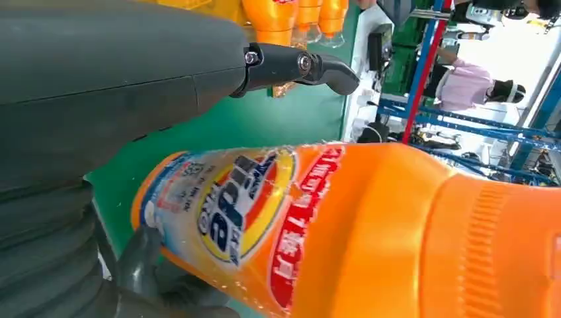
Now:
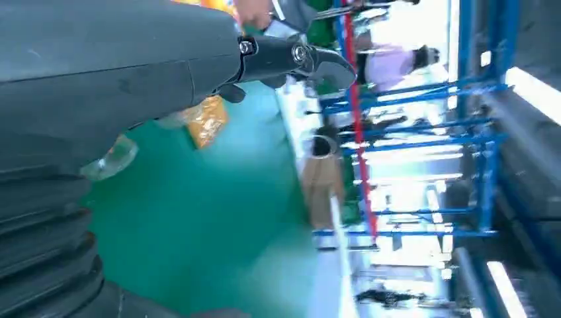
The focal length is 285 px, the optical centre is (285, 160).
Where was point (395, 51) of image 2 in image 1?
[477, 75]
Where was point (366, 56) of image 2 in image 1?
[445, 71]
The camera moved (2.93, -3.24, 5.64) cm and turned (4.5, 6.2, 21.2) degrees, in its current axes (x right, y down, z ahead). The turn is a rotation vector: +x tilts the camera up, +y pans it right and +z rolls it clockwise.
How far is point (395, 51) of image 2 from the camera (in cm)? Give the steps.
In image 1: (477, 75)
Lens distortion: small
With the camera's turn undone = (477, 75) rotated by (-4.5, -6.2, -21.2) degrees = (396, 50)
Shift in x = 396 - 395 = 1 px, too small to triangulate
Depth by eye ≈ 217.7 cm
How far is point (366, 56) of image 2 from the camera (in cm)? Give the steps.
In image 1: (445, 71)
Lens distortion: small
With the camera's turn undone = (445, 71) rotated by (-4.5, -6.2, -21.2) degrees = (368, 56)
Shift in x = 368 - 366 = 2 px, too small to triangulate
Depth by eye ≈ 226.3 cm
